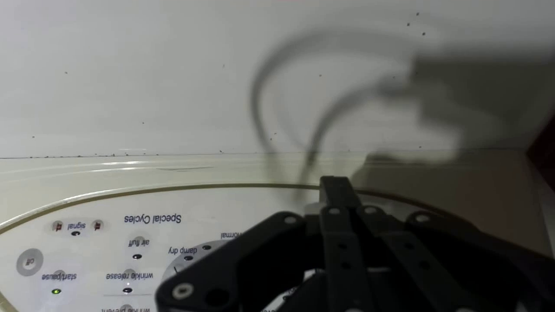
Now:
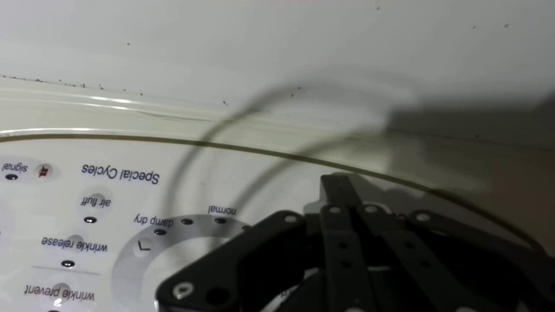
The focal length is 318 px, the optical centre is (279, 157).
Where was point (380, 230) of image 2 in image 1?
on the gripper
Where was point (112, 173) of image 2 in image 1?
[146, 219]
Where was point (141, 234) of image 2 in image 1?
[175, 262]
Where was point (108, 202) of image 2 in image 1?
[147, 241]
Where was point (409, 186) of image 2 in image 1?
[369, 195]
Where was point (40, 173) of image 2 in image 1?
[95, 227]
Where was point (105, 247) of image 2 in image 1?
[151, 274]
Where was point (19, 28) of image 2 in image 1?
[62, 125]
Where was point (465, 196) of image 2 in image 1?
[413, 196]
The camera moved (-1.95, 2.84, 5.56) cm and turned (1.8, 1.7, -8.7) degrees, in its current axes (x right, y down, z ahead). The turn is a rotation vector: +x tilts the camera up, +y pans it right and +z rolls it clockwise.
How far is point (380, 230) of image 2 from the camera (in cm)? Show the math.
Same point in image 1: it moves with the camera, so can't triangulate
Estimated depth: about 11.0 cm
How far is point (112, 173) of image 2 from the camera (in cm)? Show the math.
Same point in image 1: (146, 219)
Lens distortion: small
With the camera's turn undone = (146, 219) rotated by (-1.8, -1.7, 8.7) degrees = (125, 208)
Shift in y = 208 - 173 = 35 px
Pixels from centre = 208 - 157 = 51 px
Depth = (focal length * move down - pixels from centre * move ahead) / shift = (318 * 2.84 - 51 * 5.56) / 35 = (903.12 - 283.56) / 35 = 619.56 / 35 = 17.7 cm
